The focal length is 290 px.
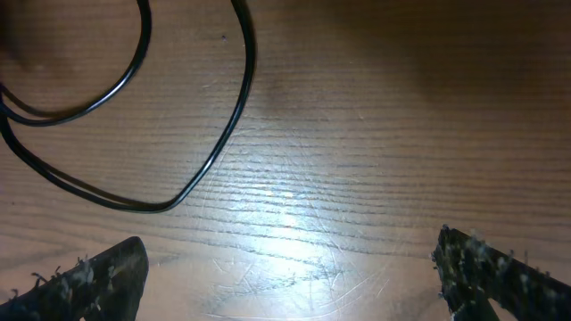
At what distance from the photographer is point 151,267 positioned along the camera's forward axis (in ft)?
0.685

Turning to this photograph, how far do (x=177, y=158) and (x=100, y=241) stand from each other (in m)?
0.094

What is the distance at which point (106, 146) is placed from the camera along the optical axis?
0.185m

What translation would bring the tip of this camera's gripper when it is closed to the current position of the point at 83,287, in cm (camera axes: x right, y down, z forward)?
(-4.7, -0.4, -2.7)

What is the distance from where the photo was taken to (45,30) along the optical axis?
0.167m

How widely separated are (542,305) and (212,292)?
0.636ft

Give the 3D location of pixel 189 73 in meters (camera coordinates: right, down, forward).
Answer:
(-0.053, -0.049, 0.164)

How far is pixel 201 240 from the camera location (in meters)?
0.196

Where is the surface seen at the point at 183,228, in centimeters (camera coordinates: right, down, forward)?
(-6.7, 4.7, 19.5)

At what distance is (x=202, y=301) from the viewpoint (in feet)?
0.695

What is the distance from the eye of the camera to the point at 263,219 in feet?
0.606

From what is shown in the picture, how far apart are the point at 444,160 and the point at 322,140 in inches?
2.67

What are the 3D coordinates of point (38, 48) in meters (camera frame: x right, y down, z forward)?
(-0.146, -0.066, 0.171)

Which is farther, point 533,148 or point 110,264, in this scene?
point 533,148

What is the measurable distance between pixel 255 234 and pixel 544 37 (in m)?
0.185

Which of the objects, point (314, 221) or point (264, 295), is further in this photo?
point (264, 295)

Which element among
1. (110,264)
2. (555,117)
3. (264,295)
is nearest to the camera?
(110,264)

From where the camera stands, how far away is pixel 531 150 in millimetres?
151

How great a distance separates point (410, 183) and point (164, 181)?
0.151m

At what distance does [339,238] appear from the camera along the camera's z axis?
0.181 m

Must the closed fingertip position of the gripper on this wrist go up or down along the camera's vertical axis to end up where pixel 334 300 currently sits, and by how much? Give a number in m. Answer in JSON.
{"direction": "down", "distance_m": 0.061}

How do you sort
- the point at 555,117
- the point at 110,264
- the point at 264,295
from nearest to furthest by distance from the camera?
the point at 110,264 → the point at 555,117 → the point at 264,295

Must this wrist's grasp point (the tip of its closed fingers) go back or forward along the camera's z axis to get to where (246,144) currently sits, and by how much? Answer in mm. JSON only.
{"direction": "forward", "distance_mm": 77}

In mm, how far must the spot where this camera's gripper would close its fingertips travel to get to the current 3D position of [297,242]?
94

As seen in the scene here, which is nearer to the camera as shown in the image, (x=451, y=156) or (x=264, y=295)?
(x=451, y=156)

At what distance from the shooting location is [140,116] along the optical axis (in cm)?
17.5

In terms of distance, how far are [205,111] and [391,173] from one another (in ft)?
0.370
